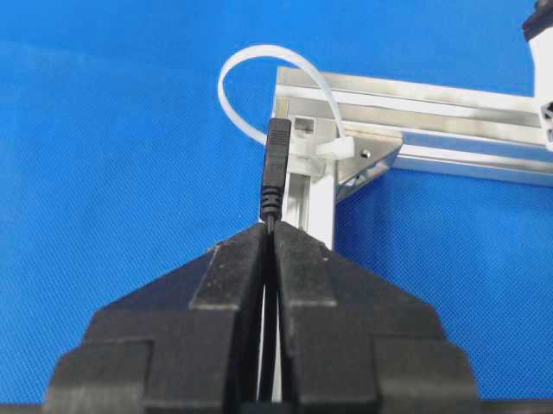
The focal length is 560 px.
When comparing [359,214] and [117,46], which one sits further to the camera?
[117,46]

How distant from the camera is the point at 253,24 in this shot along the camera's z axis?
291 mm

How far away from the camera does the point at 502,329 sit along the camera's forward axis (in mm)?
219

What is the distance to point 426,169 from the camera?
0.249 m

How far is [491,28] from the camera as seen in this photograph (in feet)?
0.969

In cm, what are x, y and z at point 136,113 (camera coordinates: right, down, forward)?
(-6.4, -4.7, 26.1)

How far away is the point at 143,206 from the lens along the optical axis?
23.9 cm

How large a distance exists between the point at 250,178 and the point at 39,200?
0.090 m

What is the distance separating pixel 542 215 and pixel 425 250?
57 mm

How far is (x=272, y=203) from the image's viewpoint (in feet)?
0.490

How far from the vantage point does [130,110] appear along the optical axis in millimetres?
262

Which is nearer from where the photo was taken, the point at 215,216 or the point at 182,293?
the point at 182,293

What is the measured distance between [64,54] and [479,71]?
206 mm

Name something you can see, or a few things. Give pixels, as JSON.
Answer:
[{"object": "wire", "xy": [276, 165]}]

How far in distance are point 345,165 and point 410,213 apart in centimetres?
4.1

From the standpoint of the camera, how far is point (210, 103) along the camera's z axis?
26.6 cm

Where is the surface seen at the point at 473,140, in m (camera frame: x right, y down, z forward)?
(0.082, -0.031, 0.229)

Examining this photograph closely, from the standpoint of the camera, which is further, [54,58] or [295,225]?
[54,58]
